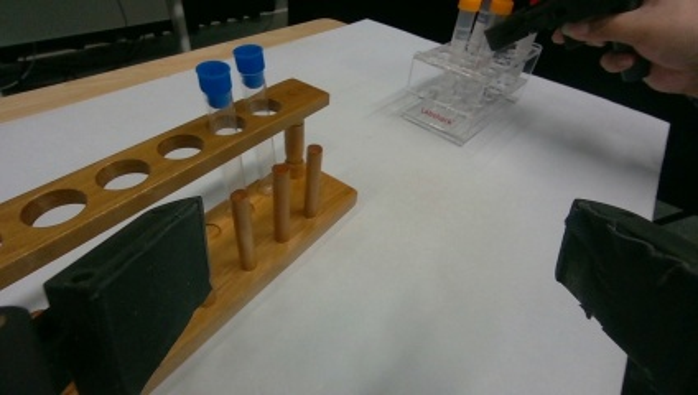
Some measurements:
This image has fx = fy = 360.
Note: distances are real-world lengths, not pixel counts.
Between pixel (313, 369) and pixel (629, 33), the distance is 37.3 centimetres.
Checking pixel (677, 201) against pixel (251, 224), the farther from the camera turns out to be pixel (677, 201).
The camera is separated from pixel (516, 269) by 25.6 centimetres.
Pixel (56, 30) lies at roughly 137.4 centimetres from the camera.
